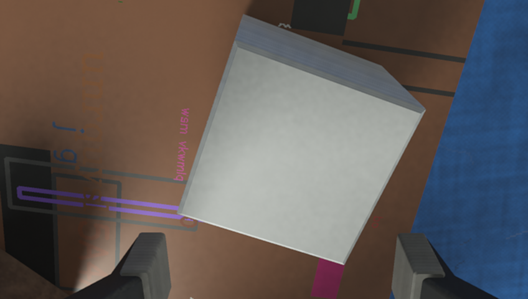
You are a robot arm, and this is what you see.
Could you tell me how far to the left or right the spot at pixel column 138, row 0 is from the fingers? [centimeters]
left 4.1 cm
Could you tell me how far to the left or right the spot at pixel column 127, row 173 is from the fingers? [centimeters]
left 5.0 cm
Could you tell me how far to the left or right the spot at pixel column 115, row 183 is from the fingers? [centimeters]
left 5.5 cm
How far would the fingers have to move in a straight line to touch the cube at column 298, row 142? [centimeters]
about 3.8 cm
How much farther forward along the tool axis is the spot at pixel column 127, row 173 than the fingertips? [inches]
about 1.3 in
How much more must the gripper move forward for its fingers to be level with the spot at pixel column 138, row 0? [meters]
about 0.033 m
